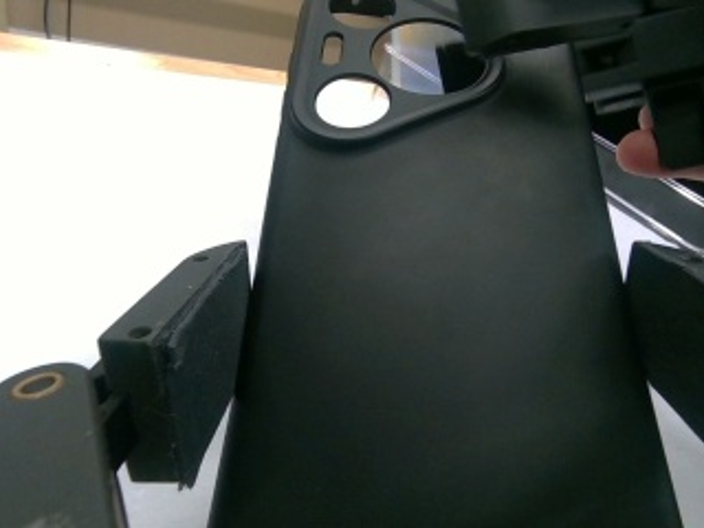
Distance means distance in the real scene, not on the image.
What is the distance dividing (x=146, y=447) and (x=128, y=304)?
0.127 metres

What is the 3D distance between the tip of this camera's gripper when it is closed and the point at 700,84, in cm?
12.0

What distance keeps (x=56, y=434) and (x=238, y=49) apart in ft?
5.316

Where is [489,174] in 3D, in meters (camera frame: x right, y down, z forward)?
(0.029, -0.019, 0.099)

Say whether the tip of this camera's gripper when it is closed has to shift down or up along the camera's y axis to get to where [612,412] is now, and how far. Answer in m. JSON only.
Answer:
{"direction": "down", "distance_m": 0.024}

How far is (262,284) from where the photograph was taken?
0.095 meters

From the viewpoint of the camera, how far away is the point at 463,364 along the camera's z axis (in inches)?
3.32

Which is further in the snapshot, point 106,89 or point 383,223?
point 106,89

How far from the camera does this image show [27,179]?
227 mm

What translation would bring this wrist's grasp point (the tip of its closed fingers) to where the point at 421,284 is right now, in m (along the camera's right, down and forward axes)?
(-0.005, 0.002, -0.020)

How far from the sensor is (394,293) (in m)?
0.091

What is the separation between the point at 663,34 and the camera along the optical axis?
0.150 meters

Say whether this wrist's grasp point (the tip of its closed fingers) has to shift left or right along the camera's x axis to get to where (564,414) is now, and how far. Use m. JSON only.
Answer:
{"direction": "right", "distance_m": 0.018}

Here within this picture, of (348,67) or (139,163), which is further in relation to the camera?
(139,163)

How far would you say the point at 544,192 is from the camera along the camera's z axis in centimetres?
9.7

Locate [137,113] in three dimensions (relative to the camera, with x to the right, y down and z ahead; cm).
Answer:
(-13.4, -9.4, 30.8)

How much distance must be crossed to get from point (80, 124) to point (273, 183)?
0.228m

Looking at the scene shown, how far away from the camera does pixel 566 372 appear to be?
0.082m

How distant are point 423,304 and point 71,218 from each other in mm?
184

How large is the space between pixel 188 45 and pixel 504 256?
1.579m

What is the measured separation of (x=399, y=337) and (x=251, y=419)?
0.097 feet

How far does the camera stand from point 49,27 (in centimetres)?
129.7

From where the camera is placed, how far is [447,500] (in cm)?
7.6

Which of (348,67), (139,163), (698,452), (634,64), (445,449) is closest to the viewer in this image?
(445,449)

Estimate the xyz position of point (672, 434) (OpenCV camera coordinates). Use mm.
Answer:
(148, 79, 209)

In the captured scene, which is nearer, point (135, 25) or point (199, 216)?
point (199, 216)

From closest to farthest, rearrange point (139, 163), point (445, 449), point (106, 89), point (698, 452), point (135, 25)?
point (445, 449) < point (698, 452) < point (139, 163) < point (106, 89) < point (135, 25)
